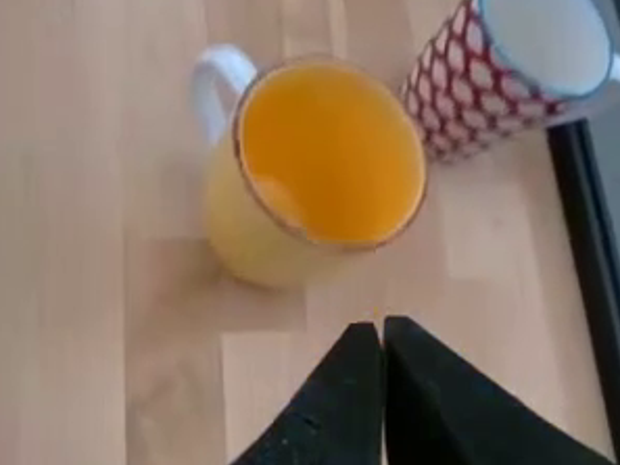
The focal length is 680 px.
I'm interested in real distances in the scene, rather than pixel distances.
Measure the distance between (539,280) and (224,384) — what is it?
215 millimetres

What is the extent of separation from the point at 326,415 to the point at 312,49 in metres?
0.372

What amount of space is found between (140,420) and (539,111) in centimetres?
25.0

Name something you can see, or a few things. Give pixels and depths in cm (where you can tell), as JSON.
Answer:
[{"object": "orange mug", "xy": [318, 165]}, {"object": "red-and-white patterned mug", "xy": [506, 51], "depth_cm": 33.6}]

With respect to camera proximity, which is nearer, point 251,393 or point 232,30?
point 251,393

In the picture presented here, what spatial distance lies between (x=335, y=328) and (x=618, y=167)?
1584 mm

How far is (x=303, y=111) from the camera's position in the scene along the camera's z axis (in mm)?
303

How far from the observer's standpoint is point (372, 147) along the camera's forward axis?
30.8 centimetres

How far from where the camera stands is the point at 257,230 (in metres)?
0.283

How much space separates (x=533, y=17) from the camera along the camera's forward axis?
35.7cm

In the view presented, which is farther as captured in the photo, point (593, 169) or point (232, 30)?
point (593, 169)

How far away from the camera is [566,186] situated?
0.455m

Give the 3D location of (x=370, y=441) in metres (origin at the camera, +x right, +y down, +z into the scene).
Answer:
(0.006, 0.021, 0.067)

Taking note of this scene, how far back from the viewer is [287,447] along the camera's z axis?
6.6 cm

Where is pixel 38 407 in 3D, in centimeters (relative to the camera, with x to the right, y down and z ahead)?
(-11.8, 7.7, 29.4)

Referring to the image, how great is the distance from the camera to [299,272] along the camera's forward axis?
0.309 m

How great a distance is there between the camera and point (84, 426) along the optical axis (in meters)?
0.299

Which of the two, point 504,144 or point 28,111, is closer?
point 28,111
